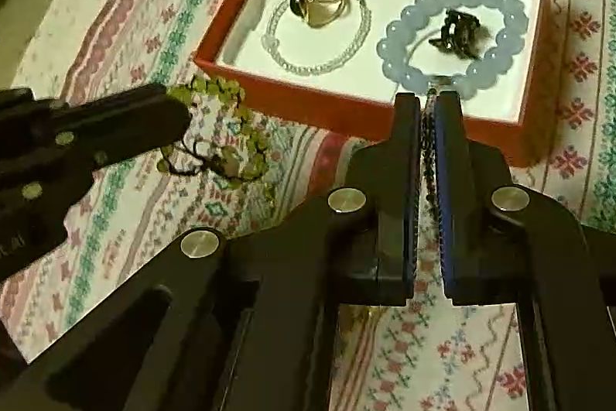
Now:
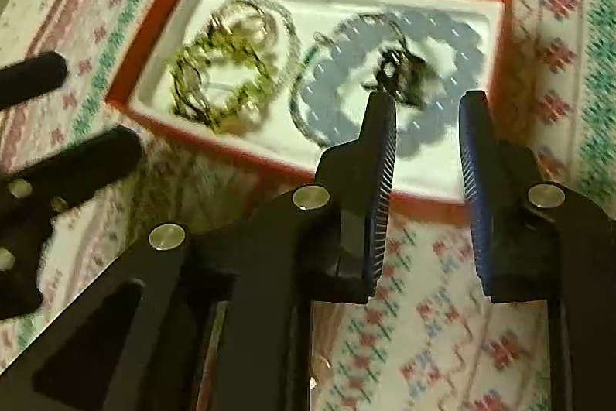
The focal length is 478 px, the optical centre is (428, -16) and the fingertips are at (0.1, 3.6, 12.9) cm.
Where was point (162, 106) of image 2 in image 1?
[245, 65]
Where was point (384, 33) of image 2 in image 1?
[444, 1]
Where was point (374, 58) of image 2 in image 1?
[439, 19]
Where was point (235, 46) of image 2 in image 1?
[312, 16]
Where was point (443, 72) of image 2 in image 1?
[494, 31]
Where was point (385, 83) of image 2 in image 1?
[449, 40]
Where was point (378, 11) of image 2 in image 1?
out of view
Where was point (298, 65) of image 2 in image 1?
[370, 28]
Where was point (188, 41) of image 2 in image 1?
[269, 12]
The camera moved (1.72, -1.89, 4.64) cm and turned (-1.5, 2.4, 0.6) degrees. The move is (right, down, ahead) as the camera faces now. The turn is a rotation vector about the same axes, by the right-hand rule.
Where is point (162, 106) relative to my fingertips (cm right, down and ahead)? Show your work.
In image 1: (245, 65)
Lens distortion: too large to triangulate
Estimated depth ≈ 20.7 cm
Right of the camera ≈ -13.3 cm
Down from the camera ≈ 6.1 cm
Offset = (right, down, depth) − fingertips = (-13.3, 6.1, 20.7) − (0.1, 3.6, 12.9) = (-13.4, 2.5, 7.8) cm
Between the fingers? no
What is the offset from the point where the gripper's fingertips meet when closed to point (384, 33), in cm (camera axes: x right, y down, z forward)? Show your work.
In image 1: (444, 1)
Lens distortion: small
Corrected for the turn = (444, 1) rotated by (1.5, -2.4, -0.6) degrees = (424, -12)
Shift in y = -12 − 33 = -45 px
Pixels from centre = -12 − (-16) = 4 px
Depth = (focal length × move down − pixels from centre × move ahead) ÷ shift = (478 × (-1.89) − 4 × 4.64) ÷ (-45) = (-903.42 − 18.56) ÷ (-45) = -921.98 ÷ (-45) = 20.5 cm
Right of the camera = (x − centre x) × depth ÷ focal length = (384 − 428) × 20.5 ÷ 478 = -1.9 cm
Down from the camera = (y − centre y) × depth ÷ focal length = (33 − (-16)) × 20.5 ÷ 478 = 2.1 cm
Offset = (right, down, depth) − fingertips = (-1.9, 2.1, 20.5) − (0.1, 3.6, 12.9) = (-2.0, -1.5, 7.6) cm
Between the fingers? no
